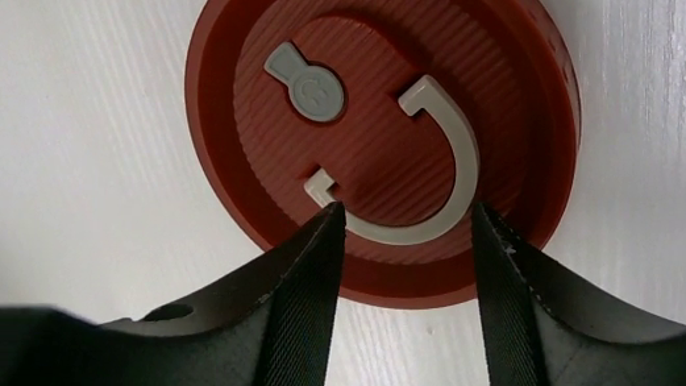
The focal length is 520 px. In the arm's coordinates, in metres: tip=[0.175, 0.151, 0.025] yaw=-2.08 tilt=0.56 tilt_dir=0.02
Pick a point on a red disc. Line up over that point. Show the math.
Red disc: pixel (387, 3)
Spot straight below the gripper: (408, 205)
Offset right in the picture ~ -0.005 m
Offset up in the picture ~ 0.058 m
Picture right, in the arm's axes = (cos(yaw), sin(yaw)) = (cos(-2.08), sin(-2.08)) = (-0.487, -0.873)
Picture up, in the arm's axes = (-sin(yaw), cos(yaw)) = (0.873, -0.487)
Move = offset right * picture right + offset up * picture up = -0.005 * (-0.487, -0.873) + 0.058 * (0.873, -0.487) = (0.053, -0.024) m
New position = tip + move = (0.175, 0.151) + (0.053, -0.024) = (0.228, 0.127) m
Length of the move = sqrt(0.053**2 + (-0.024)**2) = 0.058 m
Lined up already (within 0.02 m)? 0.058 >= 0.02, so no
